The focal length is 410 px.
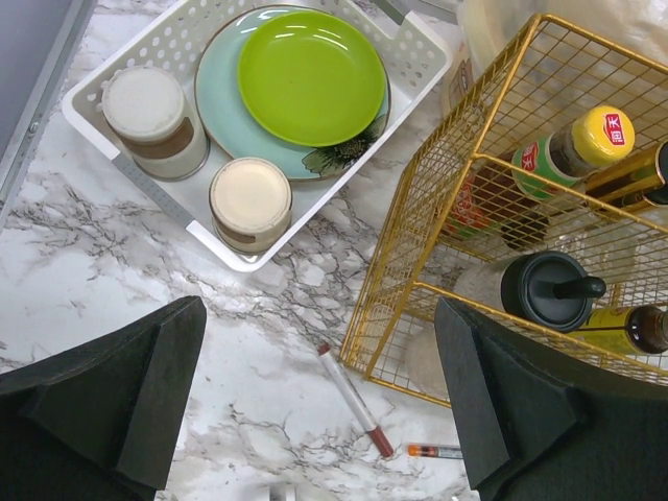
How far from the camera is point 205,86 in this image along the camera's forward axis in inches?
15.94

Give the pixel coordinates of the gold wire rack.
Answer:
(501, 209)

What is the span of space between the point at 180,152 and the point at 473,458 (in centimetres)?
34.6

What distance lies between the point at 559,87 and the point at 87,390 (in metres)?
0.31

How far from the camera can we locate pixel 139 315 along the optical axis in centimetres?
38.3

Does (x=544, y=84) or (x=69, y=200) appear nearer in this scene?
(x=544, y=84)

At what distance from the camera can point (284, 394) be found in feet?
1.29

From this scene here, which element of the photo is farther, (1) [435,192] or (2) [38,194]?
(2) [38,194]

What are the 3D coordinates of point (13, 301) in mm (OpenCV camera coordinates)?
(-295, 41, 368)

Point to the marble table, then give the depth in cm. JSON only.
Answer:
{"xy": [84, 261], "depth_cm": 38.3}

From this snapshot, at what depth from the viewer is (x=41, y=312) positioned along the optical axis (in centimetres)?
37.0

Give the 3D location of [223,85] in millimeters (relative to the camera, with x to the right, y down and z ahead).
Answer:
(-115, -173, 412)

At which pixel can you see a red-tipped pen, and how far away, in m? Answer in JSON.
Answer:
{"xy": [355, 402], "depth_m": 0.394}

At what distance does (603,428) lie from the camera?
0.186ft

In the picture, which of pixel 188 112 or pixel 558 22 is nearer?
pixel 558 22

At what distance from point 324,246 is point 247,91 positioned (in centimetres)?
17.4

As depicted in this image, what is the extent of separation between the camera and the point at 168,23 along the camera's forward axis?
358mm

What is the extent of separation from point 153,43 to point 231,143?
0.348 ft

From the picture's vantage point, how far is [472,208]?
1.107 feet

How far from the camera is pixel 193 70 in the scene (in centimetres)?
42.2
